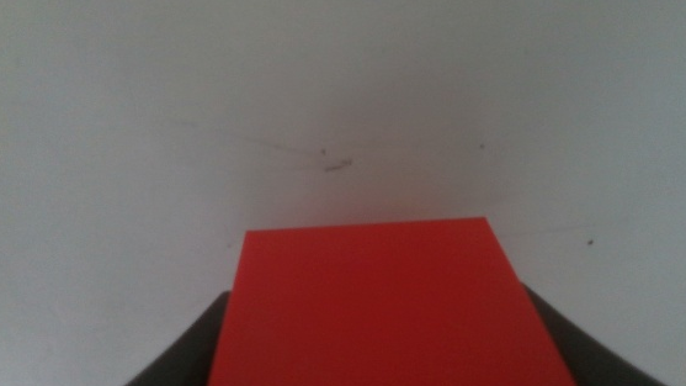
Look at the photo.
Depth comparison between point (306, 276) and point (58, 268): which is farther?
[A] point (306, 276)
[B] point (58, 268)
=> [B] point (58, 268)
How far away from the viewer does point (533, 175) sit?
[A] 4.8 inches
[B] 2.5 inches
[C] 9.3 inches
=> [A] 4.8 inches
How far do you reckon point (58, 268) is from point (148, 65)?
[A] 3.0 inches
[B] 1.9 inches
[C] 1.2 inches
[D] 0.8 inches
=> [B] 1.9 inches
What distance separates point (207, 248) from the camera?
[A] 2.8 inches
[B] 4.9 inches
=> [B] 4.9 inches
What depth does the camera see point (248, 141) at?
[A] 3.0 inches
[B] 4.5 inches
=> [B] 4.5 inches
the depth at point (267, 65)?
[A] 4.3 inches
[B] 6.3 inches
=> [A] 4.3 inches
